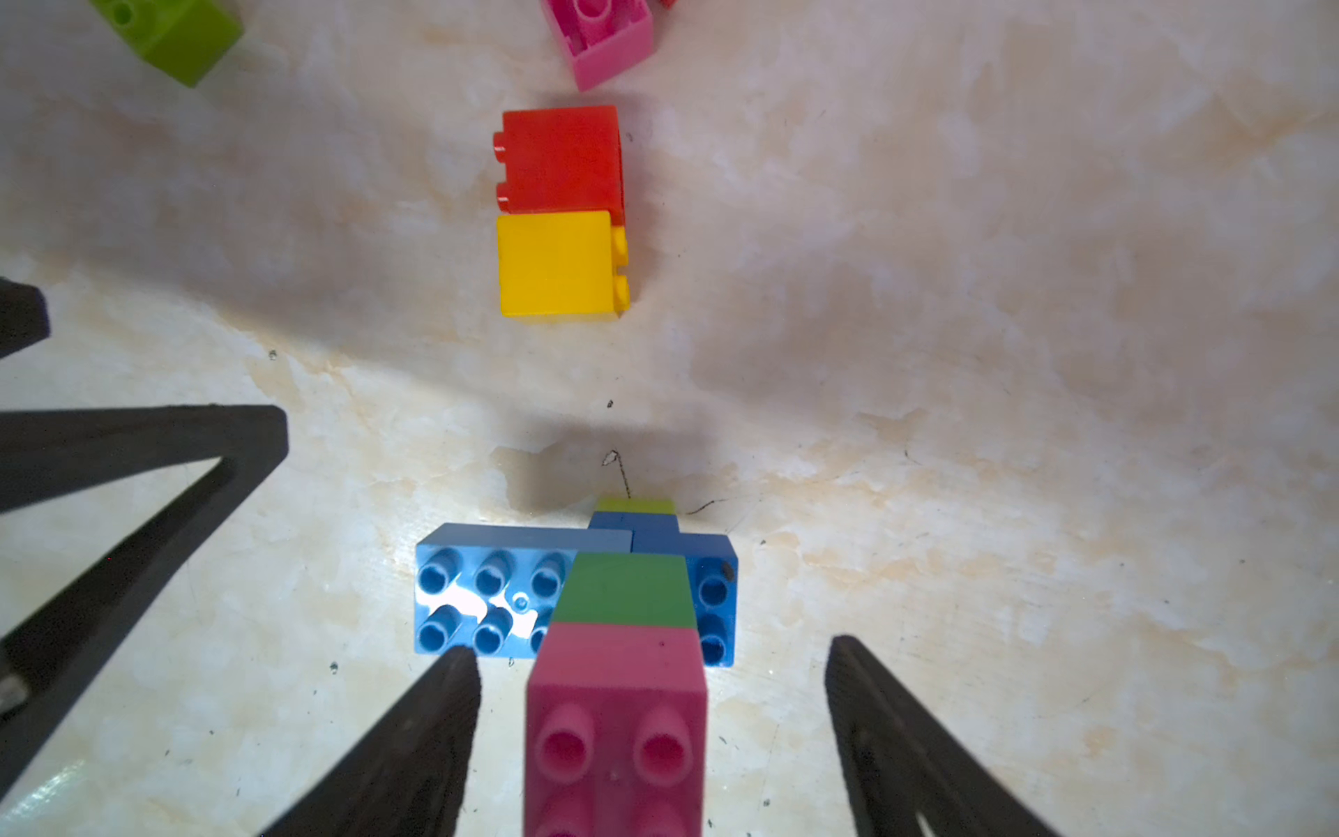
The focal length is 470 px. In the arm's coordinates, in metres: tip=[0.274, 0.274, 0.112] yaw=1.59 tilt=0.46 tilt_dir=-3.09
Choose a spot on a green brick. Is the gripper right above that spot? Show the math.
Green brick: pixel (626, 590)
Spot straight below the gripper: (655, 670)
Offset right in the picture ≈ -0.007 m
Offset up in the picture ≈ 0.007 m
Picture right, in the arm's axes = (cos(yaw), sin(yaw)) = (cos(1.59), sin(1.59)) = (-0.019, 1.000)
Picture up, in the arm's axes = (-sin(yaw), cos(yaw)) = (-1.000, -0.019)
Move = offset right * picture right + offset up * picture up = -0.007 * (-0.019, 1.000) + 0.007 * (-1.000, -0.019) = (-0.007, -0.007) m
New position = tip + move = (0.274, 0.274) + (-0.007, -0.007) = (0.267, 0.267) m
Distance to move = sqrt((-0.007)^2 + (-0.007)^2) = 0.010 m
Lined up (within 0.02 m)? 0.010 < 0.02, so yes
